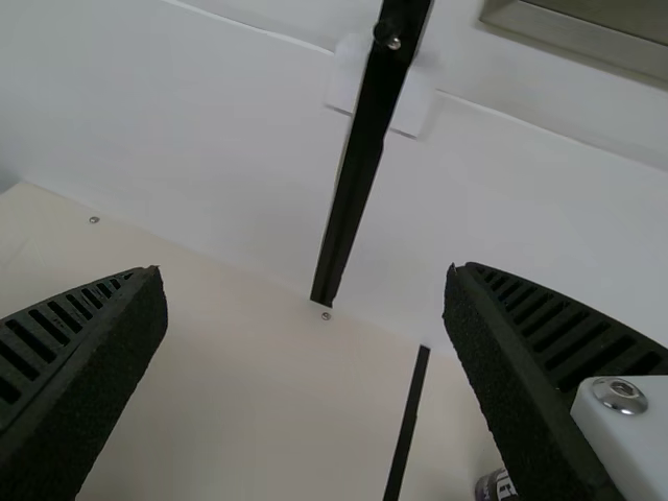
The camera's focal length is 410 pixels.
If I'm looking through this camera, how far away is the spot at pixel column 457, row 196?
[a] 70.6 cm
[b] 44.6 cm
b
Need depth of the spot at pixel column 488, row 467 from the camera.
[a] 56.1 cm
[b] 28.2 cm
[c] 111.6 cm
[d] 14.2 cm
a
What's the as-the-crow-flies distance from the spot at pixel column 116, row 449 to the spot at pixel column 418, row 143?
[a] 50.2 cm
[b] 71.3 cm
a
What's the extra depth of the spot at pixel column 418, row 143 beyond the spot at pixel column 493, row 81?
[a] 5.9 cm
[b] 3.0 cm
a
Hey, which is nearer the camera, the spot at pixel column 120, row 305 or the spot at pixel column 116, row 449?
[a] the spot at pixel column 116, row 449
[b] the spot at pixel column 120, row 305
b
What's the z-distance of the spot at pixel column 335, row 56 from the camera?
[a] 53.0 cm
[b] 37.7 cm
b
